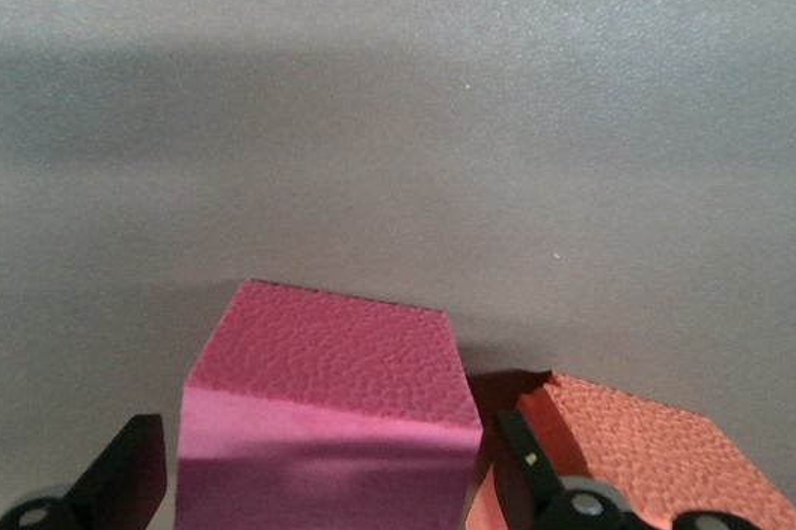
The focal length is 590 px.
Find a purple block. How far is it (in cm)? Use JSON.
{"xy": [332, 429], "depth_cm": 11.5}
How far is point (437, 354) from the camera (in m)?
0.15
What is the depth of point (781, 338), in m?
0.17
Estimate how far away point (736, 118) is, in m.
0.15
